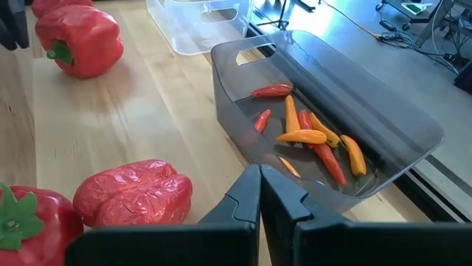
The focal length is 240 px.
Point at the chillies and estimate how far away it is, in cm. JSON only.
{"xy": [313, 140], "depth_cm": 25.7}
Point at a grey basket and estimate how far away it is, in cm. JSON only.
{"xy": [383, 125], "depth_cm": 25.4}
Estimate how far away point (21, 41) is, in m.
0.24
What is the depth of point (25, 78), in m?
0.29
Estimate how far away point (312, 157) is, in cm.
26.6
